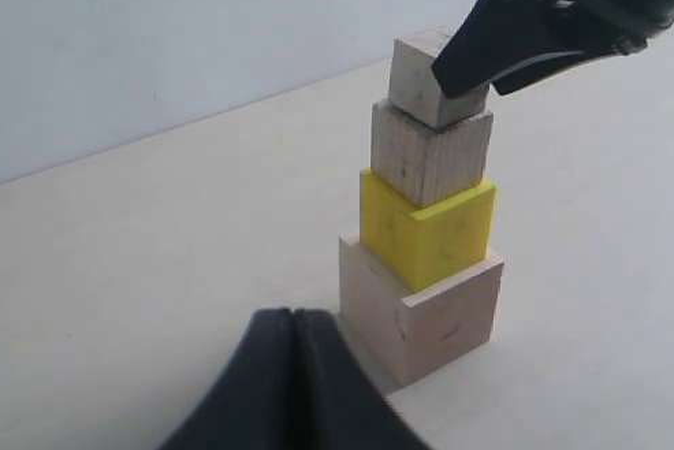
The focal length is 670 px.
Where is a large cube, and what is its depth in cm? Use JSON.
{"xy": [420, 308], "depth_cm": 38.7}
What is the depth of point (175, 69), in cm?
64.1
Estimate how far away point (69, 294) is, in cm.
50.0
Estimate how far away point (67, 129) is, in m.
0.617
